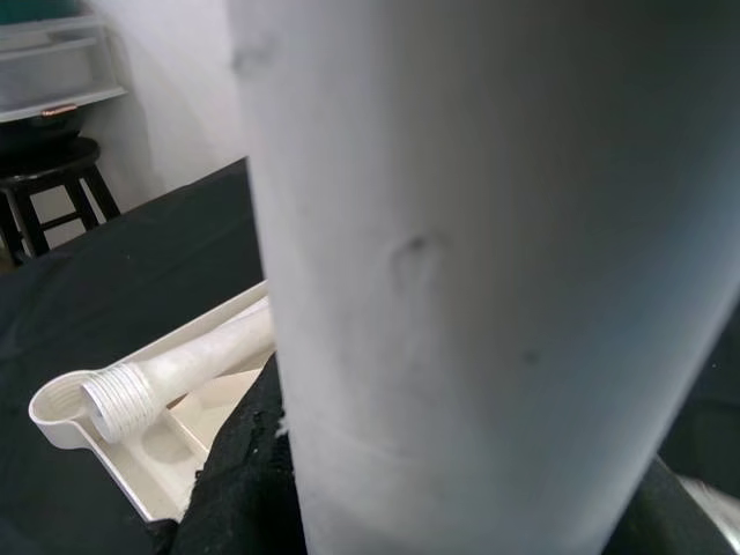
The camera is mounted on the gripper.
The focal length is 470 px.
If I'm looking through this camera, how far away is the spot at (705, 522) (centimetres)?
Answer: Its depth is about 6.3 centimetres.
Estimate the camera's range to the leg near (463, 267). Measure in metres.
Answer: 0.050 metres or so.
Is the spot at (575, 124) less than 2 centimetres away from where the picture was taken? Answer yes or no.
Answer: no
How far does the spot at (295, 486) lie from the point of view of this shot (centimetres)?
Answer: Around 6.7 centimetres.
